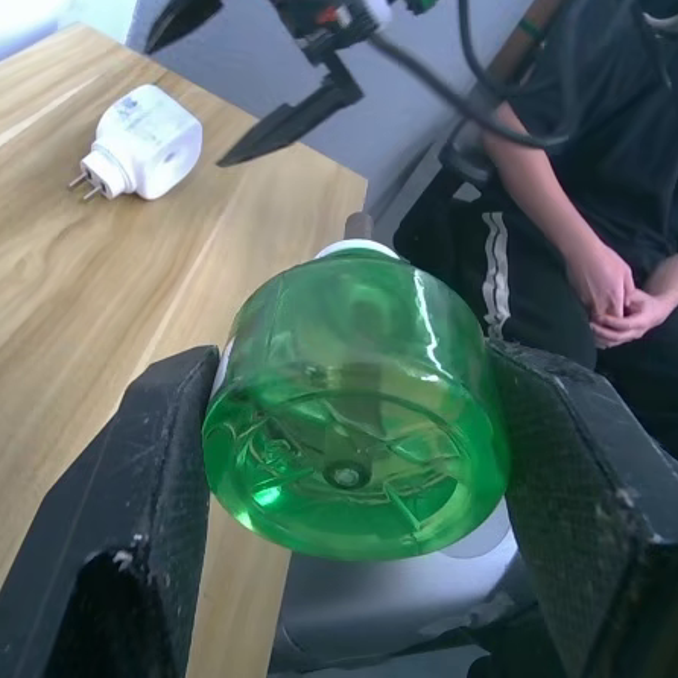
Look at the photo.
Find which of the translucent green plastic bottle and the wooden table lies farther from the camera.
wooden table

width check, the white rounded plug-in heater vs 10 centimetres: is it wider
no

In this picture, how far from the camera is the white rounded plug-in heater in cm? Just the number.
38

